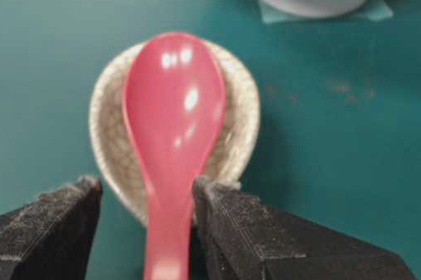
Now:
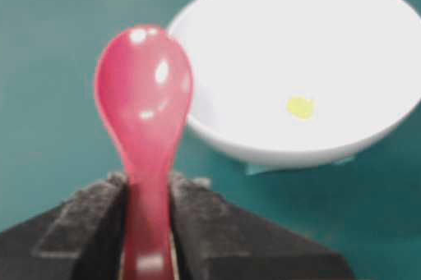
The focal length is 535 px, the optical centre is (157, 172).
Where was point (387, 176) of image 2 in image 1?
out of view
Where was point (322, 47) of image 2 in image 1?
out of view
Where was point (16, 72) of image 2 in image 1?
out of view
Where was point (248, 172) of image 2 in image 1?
[264, 20]
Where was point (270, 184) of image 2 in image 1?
[292, 34]
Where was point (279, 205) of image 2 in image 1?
[304, 56]
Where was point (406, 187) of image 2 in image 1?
out of view
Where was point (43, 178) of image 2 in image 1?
[0, 10]
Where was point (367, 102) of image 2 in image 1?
out of view
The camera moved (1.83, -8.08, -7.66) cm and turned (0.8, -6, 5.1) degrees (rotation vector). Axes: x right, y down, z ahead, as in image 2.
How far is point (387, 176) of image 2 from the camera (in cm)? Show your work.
In image 1: out of view, so can't triangulate
Depth by eye ≈ 32.9 cm
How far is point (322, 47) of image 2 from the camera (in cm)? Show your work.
In image 1: out of view, so can't triangulate
Depth by eye ≈ 36.7 cm
